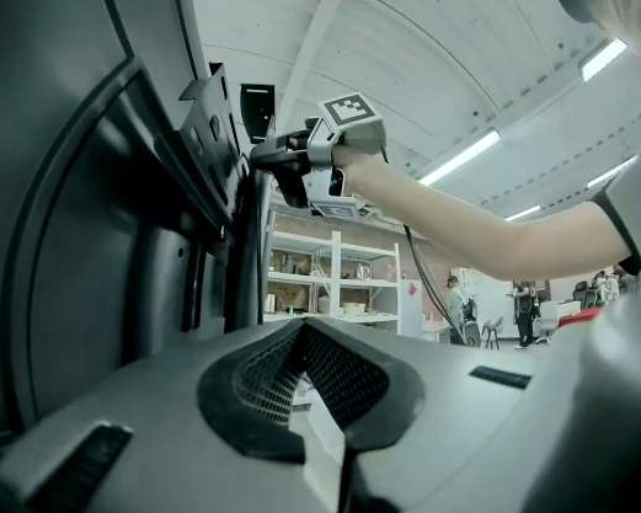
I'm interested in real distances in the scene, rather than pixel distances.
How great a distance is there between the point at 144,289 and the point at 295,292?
244.6 cm

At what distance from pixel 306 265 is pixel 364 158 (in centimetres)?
251.0

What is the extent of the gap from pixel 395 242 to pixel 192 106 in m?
3.798

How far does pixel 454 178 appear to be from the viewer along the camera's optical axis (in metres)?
2.298

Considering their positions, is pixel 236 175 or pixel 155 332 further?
pixel 236 175

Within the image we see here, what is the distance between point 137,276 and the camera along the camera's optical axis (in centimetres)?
15.0

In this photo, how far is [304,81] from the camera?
116.1cm

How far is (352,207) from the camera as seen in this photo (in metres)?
0.212

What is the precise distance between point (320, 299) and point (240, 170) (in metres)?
2.458

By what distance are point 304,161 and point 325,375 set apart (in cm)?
23.4

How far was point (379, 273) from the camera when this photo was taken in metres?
2.891

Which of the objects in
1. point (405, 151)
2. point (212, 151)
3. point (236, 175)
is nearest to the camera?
point (212, 151)

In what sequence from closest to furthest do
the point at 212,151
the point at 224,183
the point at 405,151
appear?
1. the point at 212,151
2. the point at 224,183
3. the point at 405,151

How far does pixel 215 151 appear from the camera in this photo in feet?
0.545

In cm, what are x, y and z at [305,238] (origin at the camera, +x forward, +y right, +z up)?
(203.3, -16.1, 20.2)

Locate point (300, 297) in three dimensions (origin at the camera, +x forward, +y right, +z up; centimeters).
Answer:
(256.9, -26.6, -56.7)

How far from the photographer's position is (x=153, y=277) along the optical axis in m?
0.163

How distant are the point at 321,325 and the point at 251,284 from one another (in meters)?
0.210

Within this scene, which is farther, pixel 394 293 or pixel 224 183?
pixel 394 293

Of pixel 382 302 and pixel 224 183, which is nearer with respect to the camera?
pixel 224 183

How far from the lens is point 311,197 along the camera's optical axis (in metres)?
0.214

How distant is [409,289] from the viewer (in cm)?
263.1

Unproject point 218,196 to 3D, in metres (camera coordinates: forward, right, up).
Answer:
(0.198, -0.124, 0.072)
